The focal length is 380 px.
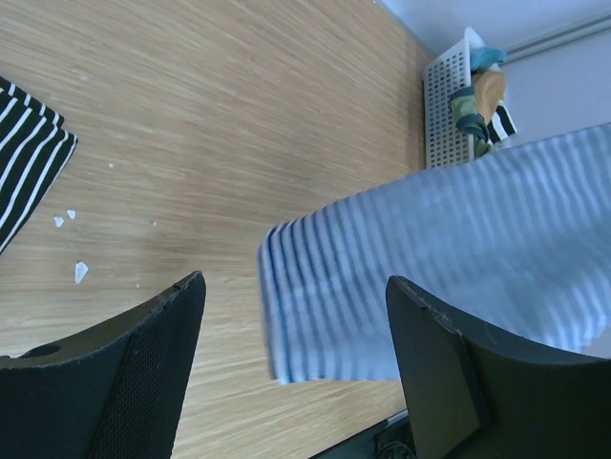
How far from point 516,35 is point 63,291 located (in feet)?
3.045

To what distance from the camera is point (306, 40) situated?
0.506 meters

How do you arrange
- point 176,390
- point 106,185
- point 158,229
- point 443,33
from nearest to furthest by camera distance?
point 176,390 < point 106,185 < point 158,229 < point 443,33

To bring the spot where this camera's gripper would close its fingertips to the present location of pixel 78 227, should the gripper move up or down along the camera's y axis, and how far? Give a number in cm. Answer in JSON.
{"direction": "up", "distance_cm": 2.2}

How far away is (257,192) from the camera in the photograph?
1.392ft

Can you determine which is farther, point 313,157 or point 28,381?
point 313,157

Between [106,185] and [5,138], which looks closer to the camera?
[5,138]

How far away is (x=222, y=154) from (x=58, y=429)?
0.355 meters

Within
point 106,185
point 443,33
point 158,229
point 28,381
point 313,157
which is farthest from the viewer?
point 443,33

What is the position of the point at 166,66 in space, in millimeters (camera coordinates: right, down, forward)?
(-133, -156, 353)

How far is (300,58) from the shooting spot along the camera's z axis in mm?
494

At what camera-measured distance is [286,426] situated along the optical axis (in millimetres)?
433

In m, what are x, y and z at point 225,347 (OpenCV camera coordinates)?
(-0.082, 0.117, 0.380)

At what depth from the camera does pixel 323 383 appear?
19.05 inches

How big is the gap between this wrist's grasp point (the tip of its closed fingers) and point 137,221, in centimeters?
22.6

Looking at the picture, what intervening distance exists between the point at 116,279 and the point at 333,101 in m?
0.380

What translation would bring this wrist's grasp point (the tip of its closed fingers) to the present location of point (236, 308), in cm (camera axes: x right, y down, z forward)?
(-7.0, 6.2, 24.3)

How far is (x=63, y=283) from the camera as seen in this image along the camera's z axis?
0.279m

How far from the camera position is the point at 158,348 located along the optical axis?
9.6 centimetres

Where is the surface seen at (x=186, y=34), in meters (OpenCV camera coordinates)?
(-0.120, -0.196, 0.371)

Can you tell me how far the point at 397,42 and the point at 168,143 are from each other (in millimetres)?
537

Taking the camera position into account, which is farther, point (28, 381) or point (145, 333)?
point (145, 333)

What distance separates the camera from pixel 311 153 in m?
0.497

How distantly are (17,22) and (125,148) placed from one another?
0.109m

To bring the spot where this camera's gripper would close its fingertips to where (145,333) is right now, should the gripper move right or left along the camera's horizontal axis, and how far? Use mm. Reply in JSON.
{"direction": "left", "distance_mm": 35}

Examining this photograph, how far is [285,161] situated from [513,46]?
0.681m

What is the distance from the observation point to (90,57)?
30.4 centimetres
